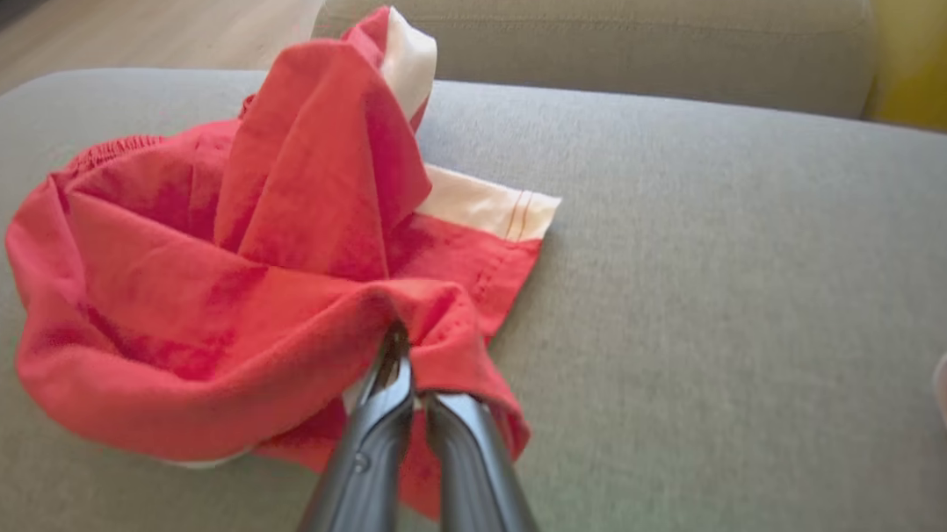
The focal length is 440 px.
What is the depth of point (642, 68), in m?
0.399
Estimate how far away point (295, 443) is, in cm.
14.5
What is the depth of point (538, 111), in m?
0.253
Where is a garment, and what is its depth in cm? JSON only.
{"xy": [201, 276], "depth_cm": 16.0}
